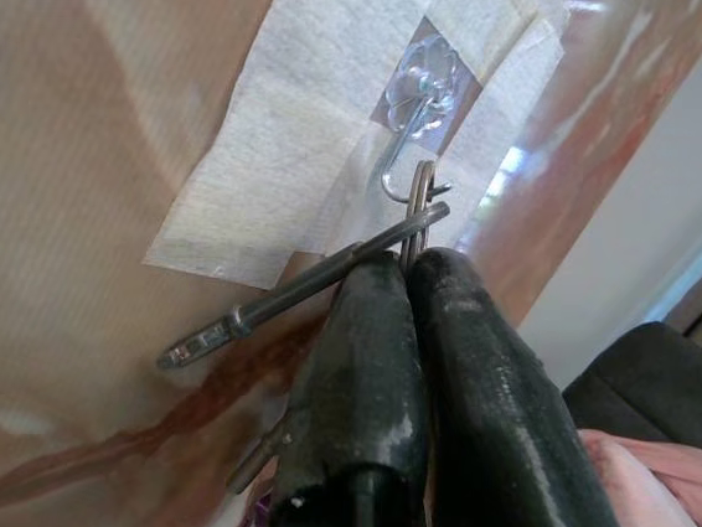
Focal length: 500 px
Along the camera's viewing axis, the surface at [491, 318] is 0.072 m out.
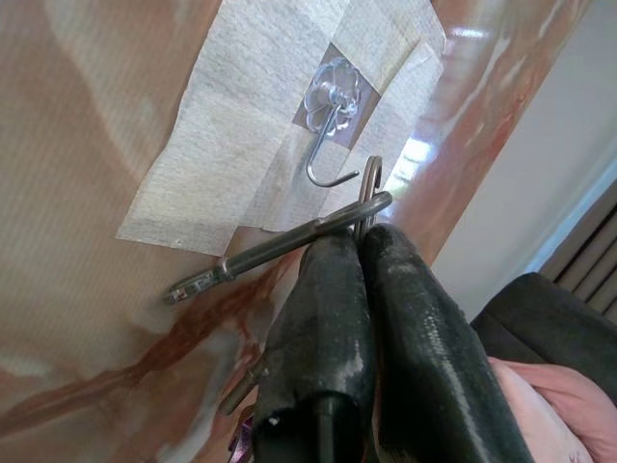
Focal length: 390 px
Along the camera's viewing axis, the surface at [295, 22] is 0.088 m out.
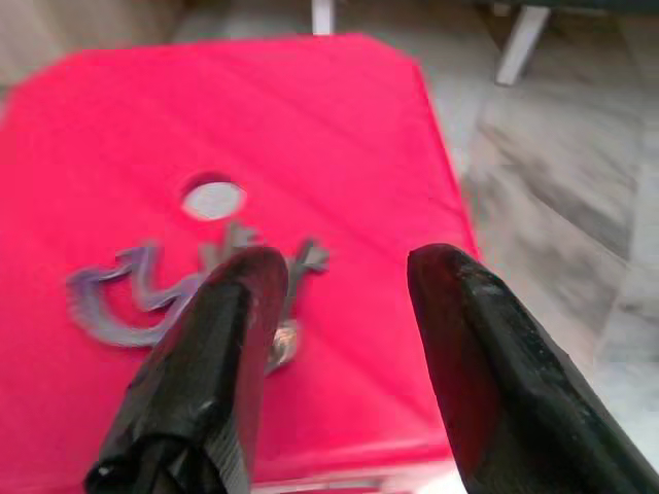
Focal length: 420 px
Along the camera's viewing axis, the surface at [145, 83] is 0.278 m out.
